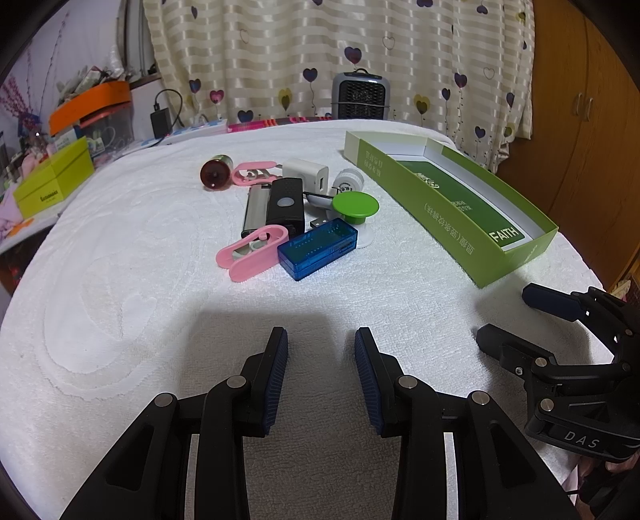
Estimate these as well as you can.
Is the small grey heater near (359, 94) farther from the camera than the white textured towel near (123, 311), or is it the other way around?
small grey heater
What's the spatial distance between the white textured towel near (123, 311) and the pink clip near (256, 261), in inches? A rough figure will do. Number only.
4
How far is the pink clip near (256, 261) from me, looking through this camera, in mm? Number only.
148
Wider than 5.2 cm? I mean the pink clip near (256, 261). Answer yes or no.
no
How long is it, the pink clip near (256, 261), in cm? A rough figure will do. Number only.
4
